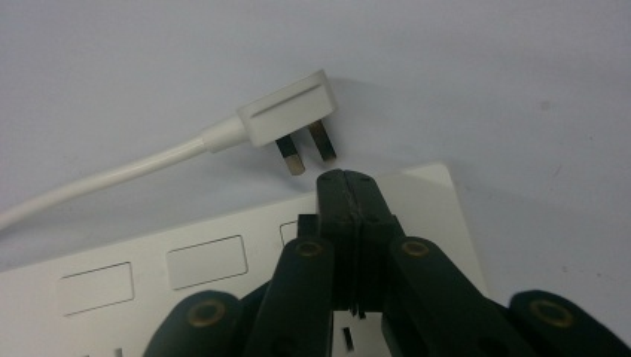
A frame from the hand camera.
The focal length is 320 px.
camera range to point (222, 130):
12 cm.
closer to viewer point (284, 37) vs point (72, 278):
Point (72, 278).
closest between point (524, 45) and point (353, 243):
Point (353, 243).
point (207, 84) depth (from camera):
16 cm.
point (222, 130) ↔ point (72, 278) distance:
8 cm.
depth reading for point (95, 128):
16 cm.
